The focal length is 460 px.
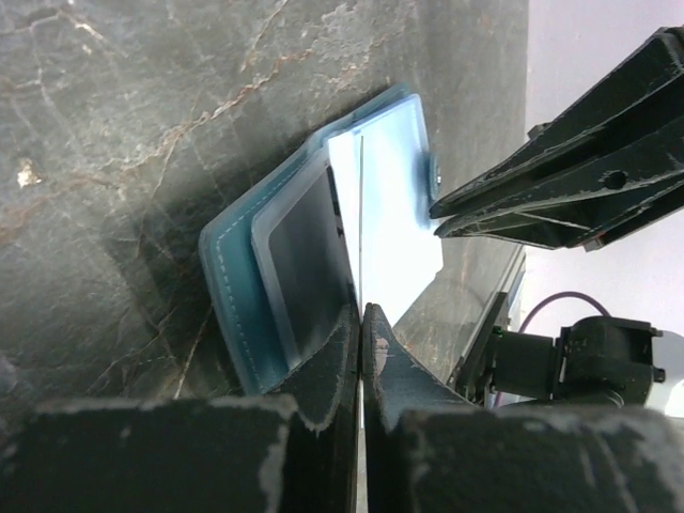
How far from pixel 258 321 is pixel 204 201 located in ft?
0.11

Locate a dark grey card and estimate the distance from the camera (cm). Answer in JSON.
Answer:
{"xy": [304, 251], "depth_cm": 14.5}

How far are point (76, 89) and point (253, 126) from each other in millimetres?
53

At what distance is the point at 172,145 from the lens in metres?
0.11

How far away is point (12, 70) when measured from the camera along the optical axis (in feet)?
0.27

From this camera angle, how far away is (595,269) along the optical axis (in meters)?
0.68

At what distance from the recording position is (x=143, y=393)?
4.46 inches

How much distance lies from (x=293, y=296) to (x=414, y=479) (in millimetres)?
109

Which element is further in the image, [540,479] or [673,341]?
[673,341]

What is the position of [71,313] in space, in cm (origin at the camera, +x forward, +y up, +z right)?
(9.6, -1.2, -5.5)

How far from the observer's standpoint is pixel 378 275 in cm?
20.1

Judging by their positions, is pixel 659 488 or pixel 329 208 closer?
pixel 659 488

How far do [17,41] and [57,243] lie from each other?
3.6 centimetres

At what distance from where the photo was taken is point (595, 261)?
2.226 feet

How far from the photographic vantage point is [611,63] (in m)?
0.58

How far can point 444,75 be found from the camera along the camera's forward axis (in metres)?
0.29

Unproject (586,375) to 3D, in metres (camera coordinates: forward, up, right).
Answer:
(0.388, -0.103, 0.212)

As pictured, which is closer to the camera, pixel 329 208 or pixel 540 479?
pixel 540 479
